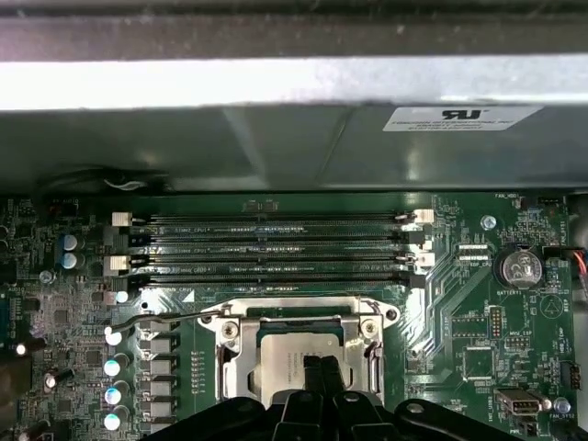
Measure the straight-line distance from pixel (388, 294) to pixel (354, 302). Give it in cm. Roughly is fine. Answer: Roughly 2 cm
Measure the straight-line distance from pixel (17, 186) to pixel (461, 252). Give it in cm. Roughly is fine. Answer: Roughly 22 cm
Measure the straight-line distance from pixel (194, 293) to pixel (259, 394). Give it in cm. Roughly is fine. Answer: Roughly 6 cm
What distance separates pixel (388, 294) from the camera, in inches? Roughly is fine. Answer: Roughly 7 in
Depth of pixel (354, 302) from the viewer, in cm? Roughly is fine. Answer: Roughly 18 cm
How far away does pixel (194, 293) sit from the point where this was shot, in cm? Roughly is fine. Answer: Roughly 19 cm
